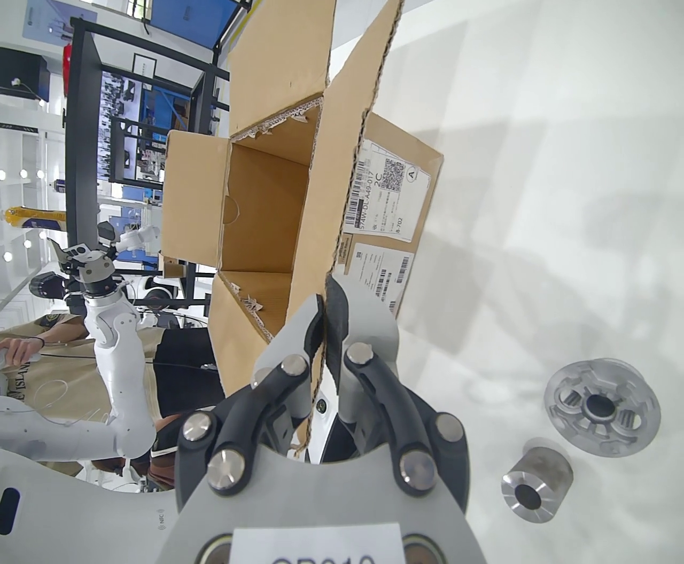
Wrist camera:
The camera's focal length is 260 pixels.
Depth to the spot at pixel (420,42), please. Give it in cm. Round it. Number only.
32
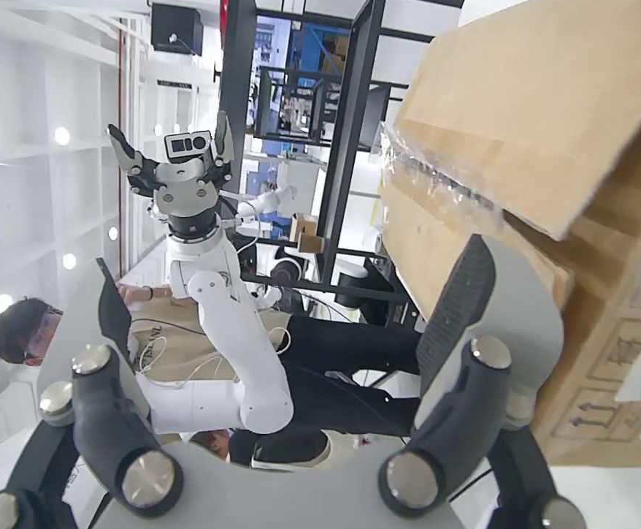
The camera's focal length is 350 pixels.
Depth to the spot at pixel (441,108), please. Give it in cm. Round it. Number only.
31
